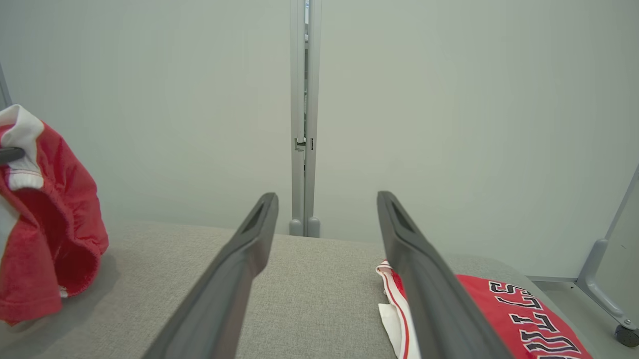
Find the distance between the surface at (254, 42) and the camera. 0.637 meters
If I'm looking through this camera, how far away is the surface at (415, 136)? 0.694 meters
From the camera's point of view, is the surface at (102, 13) more than 0.3 meters away? Yes or no? yes
What's the additional depth of the surface at (260, 173) compared with the surface at (432, 20)? 0.148 meters
